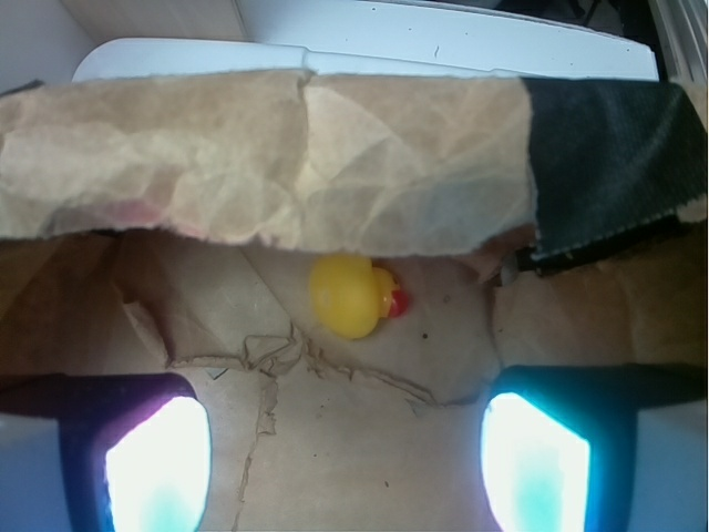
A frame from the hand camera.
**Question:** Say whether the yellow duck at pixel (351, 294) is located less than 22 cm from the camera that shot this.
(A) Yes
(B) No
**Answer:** A

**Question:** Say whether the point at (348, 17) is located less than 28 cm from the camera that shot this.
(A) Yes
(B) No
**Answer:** A

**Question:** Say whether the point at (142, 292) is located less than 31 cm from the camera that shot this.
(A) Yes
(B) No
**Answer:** A

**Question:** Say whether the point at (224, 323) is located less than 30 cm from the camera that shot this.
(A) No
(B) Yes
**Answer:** B

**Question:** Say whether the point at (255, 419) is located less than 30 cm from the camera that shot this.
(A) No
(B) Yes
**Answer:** B

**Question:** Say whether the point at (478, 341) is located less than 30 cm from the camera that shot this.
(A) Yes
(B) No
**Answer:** A

